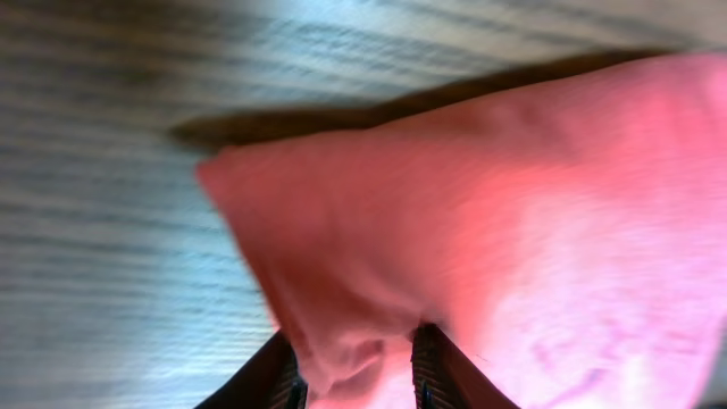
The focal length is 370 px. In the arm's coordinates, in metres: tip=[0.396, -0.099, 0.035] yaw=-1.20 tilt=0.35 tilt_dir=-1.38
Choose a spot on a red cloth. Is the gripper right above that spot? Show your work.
Red cloth: pixel (508, 217)
Where the gripper would land: (339, 283)
Error right in the image ~ 0.058 m
Error up in the image ~ 0.012 m
Image right, in the arm's axes = (cos(yaw), sin(yaw)) = (cos(-1.20), sin(-1.20)) = (0.362, -0.932)
Image up, in the arm's axes = (-sin(yaw), cos(yaw)) = (0.932, 0.362)
Move = error right * image right + error up * image up = 0.058 * (0.362, -0.932) + 0.012 * (0.932, 0.362) = (0.032, -0.050) m
Goal = tip + move = (0.396, -0.099) + (0.032, -0.050) = (0.428, -0.149) m
Distance to move = sqrt(0.032**2 + (-0.050)**2) = 0.059 m
Lined up (within 0.02 m)? 0.059 >= 0.02, so no
